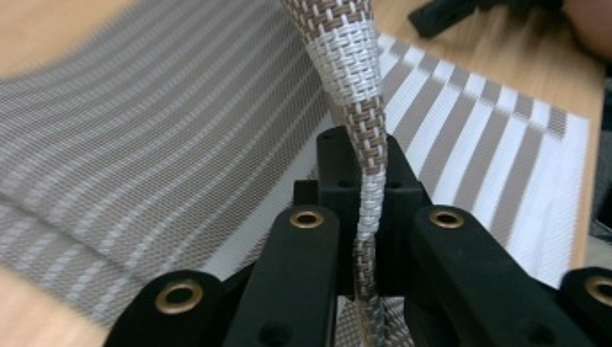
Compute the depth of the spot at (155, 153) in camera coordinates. ~202 millimeters.
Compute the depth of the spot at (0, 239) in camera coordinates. ~172 millimeters.
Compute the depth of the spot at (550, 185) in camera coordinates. ~215 millimeters.
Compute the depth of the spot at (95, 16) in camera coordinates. ~260 millimeters.
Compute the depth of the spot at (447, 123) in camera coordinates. ~235 millimeters.
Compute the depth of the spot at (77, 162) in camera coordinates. ~191 millimeters.
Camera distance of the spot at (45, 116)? ~202 millimeters.
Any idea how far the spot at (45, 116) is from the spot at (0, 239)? ~65 millimeters.
